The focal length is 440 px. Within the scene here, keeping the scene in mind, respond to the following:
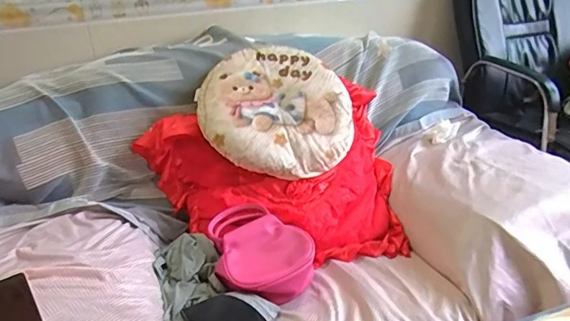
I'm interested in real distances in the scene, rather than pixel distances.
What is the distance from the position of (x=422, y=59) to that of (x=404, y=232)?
0.572 meters

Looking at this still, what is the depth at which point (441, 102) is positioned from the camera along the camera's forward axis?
133.6 cm

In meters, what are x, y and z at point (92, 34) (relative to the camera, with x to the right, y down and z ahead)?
(-0.593, -0.389, 1.364)

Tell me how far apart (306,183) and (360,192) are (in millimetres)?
138

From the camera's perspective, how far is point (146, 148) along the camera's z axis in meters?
1.112

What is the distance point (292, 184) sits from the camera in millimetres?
1048

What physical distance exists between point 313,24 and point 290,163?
63.6 cm

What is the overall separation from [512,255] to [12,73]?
1.438 m

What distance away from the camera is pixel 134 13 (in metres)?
1.364

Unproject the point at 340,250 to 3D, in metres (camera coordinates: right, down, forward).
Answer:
(0.122, 0.200, 0.979)

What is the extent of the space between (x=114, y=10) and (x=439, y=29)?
111.9 cm

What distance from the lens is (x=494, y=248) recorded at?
0.865 m

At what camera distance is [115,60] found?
4.061 feet

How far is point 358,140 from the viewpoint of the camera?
118.2cm

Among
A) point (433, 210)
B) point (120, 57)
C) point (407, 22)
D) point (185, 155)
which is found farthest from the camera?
point (407, 22)

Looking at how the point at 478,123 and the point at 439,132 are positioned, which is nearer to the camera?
the point at 439,132

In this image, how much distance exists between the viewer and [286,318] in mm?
829

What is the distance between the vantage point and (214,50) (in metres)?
1.267

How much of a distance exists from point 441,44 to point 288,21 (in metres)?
0.593

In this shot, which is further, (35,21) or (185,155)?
(35,21)

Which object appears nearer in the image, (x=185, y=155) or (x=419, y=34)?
(x=185, y=155)

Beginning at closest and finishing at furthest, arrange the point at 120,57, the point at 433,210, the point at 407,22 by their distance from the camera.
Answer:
1. the point at 433,210
2. the point at 120,57
3. the point at 407,22

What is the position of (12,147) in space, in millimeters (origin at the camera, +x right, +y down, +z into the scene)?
(-654, -30, 1062)
